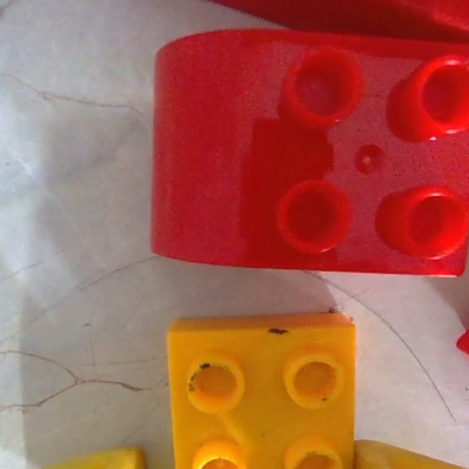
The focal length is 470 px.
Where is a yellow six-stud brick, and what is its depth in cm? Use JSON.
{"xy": [263, 443], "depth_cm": 7.8}
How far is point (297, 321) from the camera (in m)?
0.080
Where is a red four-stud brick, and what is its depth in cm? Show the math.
Location: (317, 150)
Edges: (313, 269), (324, 33)
Span in the image = √((324 - 313)² + (269 - 33)²) = 236 px
True span ≈ 3.0 cm
Depth = focal length · true span / span in the image = 470 · 3.0 / 236 = 6.0 cm
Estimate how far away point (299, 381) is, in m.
0.077
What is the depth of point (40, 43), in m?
0.077
